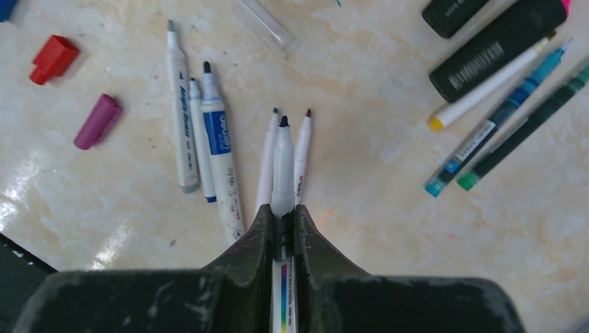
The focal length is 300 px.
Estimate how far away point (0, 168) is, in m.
0.22
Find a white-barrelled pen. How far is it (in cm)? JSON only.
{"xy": [187, 170], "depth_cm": 20.4}
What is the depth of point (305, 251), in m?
0.09
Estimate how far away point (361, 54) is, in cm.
19.1
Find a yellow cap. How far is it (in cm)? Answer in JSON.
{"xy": [436, 126], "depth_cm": 19.5}
